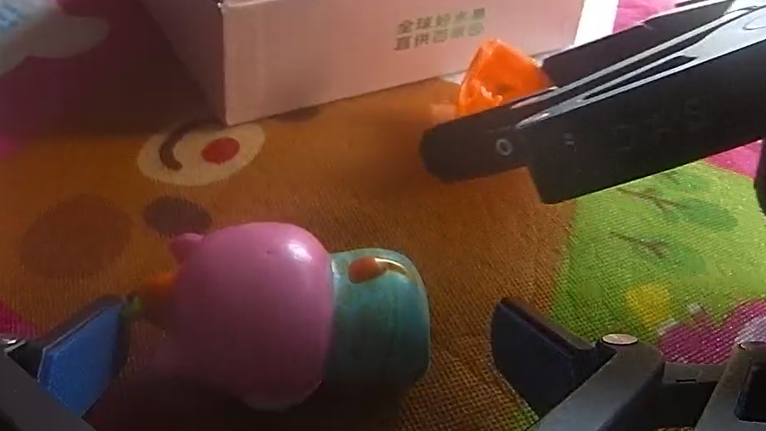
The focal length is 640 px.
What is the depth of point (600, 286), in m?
0.187
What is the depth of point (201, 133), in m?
0.249
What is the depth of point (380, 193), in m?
0.224
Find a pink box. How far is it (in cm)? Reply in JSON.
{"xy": [274, 32], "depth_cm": 23.5}
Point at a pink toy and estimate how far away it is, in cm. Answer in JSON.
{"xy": [264, 316], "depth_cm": 12.7}
